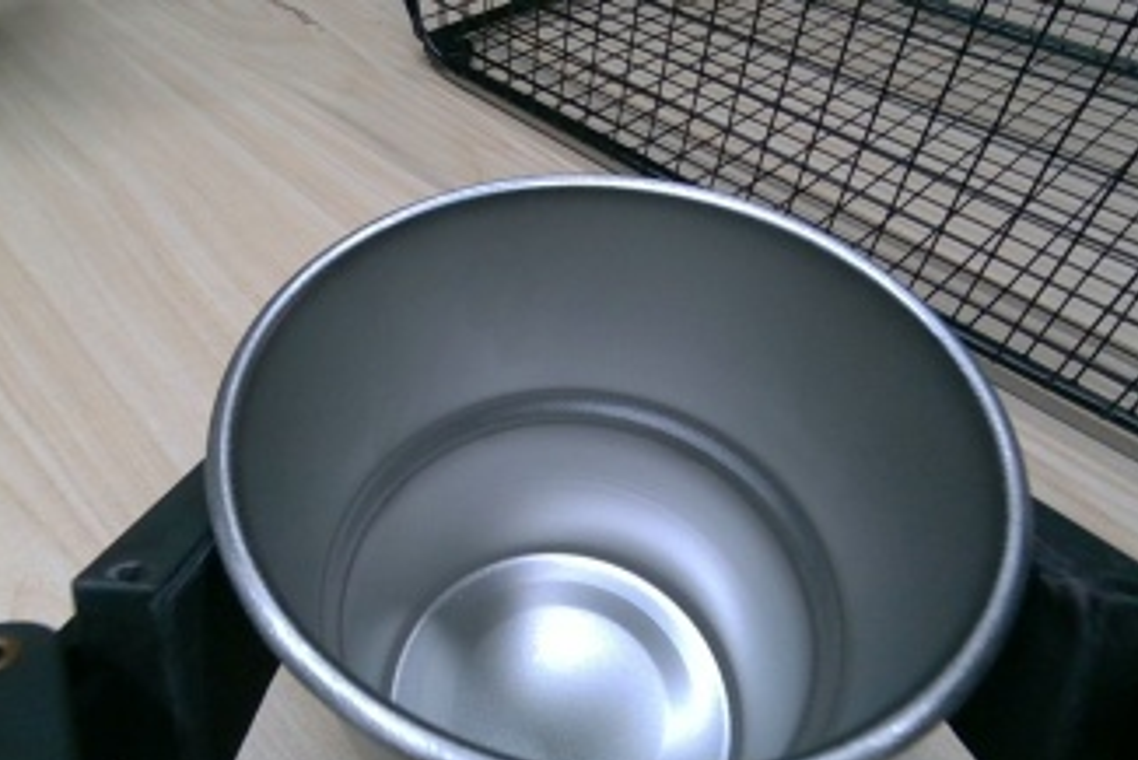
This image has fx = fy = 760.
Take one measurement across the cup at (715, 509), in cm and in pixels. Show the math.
True size ≈ 6.4 cm
Edges: (211, 509), (1024, 509)
Apparent size = 1024 − 211 = 813 px
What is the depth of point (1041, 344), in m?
0.20
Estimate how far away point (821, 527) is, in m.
0.09
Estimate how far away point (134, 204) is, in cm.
24.4
